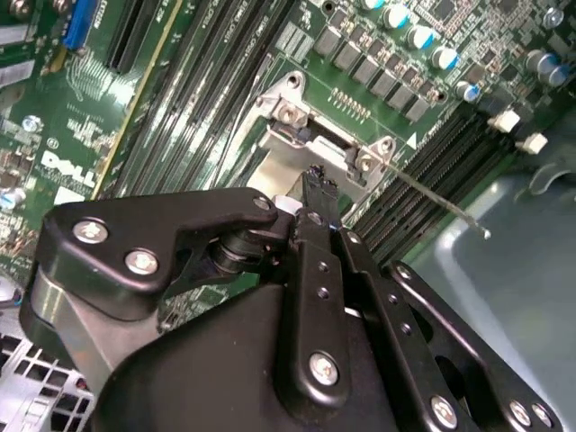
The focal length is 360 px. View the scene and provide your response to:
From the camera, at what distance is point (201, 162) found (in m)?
0.18

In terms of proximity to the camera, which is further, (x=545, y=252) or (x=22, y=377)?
(x=22, y=377)

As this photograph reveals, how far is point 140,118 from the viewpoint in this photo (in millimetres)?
164

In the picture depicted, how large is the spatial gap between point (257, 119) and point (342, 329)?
4.63 inches

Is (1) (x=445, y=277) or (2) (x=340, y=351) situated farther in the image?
(1) (x=445, y=277)

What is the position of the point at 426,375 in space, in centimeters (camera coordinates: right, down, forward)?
(2.9, 3.3, 7.3)

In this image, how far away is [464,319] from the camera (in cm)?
16.8

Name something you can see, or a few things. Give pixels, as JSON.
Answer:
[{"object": "thin locking lever", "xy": [441, 201]}]

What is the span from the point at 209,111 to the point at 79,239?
11.1 centimetres

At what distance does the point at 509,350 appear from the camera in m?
0.15

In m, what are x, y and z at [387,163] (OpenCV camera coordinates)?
(0.050, -0.025, 0.176)

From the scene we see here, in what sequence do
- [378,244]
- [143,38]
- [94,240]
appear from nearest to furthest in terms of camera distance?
[94,240]
[143,38]
[378,244]

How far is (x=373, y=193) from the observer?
192 mm

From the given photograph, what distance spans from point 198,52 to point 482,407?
0.16m

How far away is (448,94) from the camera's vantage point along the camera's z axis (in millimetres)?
165

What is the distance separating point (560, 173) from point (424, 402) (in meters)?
0.15

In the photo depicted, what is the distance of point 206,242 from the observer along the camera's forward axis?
0.323 ft

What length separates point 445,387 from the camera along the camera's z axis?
7.2 cm
